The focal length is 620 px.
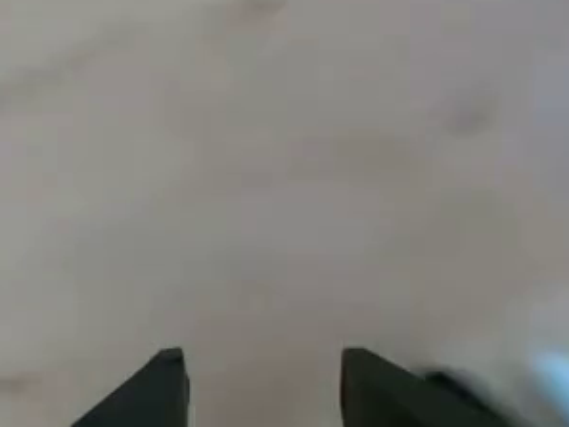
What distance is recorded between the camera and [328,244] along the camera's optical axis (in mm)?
136

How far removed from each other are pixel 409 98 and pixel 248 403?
0.246 feet

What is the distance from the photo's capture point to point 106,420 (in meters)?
0.074

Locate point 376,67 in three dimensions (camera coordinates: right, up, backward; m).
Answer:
(0.020, 0.032, -0.144)

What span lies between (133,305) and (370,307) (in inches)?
2.00

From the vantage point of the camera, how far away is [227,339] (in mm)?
131

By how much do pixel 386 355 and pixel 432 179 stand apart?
0.039 metres

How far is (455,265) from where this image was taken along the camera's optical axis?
13.7 cm

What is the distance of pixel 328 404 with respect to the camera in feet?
0.426

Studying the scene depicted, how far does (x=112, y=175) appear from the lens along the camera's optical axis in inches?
5.35

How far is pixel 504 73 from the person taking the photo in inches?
5.73

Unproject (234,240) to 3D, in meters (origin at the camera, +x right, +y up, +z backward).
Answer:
(-0.011, -0.006, -0.135)

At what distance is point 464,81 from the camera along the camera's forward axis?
0.145 metres

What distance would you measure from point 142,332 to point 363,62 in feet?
0.253

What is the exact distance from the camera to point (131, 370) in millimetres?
128

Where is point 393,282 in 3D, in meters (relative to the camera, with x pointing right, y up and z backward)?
(0.023, -0.015, -0.136)
